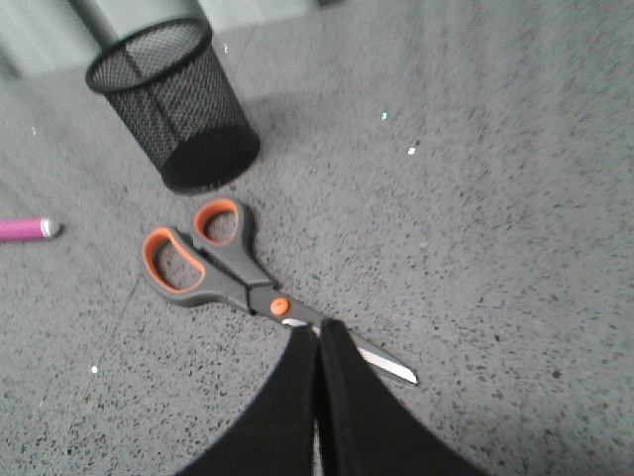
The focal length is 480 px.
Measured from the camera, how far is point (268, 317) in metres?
0.266

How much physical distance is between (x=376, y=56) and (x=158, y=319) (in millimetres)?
285

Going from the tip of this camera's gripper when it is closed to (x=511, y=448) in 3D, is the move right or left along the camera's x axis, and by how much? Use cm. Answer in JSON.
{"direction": "right", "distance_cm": 7.4}

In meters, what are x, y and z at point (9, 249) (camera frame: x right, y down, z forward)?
(-0.249, 0.017, 0.391)

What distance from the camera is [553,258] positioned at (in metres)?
0.240

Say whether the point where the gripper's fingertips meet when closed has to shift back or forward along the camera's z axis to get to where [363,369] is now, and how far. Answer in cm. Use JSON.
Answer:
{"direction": "back", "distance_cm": 2.8}

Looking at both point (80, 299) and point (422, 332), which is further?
point (80, 299)

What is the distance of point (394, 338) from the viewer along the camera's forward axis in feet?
0.777

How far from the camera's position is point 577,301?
0.730 ft

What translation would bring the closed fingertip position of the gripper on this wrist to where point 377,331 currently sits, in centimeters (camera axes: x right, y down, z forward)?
(2.8, 2.0, 12.5)

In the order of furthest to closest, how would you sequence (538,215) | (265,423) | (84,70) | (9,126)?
(84,70) → (9,126) → (538,215) → (265,423)

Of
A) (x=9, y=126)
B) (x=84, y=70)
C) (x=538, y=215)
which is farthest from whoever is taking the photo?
(x=84, y=70)

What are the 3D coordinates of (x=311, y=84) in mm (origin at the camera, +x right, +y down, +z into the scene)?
(-8, -125, 425)

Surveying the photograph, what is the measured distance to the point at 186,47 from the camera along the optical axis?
0.344m

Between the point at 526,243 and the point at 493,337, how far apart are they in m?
0.057

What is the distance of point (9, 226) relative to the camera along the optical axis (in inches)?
15.14

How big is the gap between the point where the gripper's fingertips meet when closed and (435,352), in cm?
12.4

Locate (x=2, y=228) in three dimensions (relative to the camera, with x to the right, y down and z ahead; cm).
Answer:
(-25.1, 0.1, 38.6)

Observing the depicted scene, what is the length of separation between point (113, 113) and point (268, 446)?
508 mm

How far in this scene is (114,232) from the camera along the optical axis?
1.192 ft

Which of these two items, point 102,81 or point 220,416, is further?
point 102,81

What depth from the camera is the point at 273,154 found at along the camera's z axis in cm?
37.1

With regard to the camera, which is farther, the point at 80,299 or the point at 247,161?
the point at 247,161

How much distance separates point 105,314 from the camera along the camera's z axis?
0.307m

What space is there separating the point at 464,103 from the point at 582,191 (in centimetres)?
11.3

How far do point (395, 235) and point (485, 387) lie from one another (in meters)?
0.099

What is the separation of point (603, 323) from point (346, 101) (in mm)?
250
